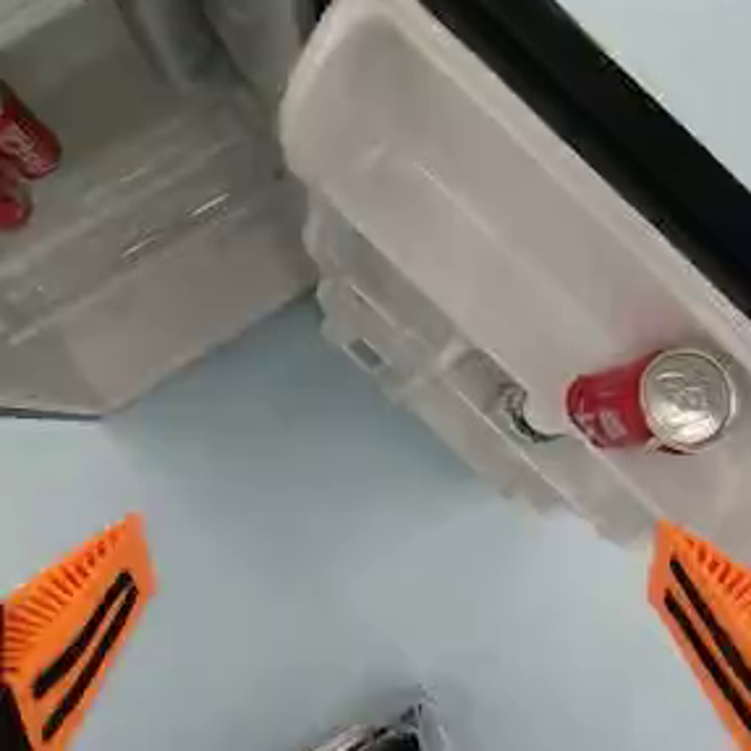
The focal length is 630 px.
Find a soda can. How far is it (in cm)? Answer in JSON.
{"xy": [671, 399], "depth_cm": 31.6}
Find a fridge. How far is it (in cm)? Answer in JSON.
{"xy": [304, 85], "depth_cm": 29.8}
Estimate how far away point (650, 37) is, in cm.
112.3
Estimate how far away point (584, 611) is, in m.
1.051
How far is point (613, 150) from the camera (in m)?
0.257
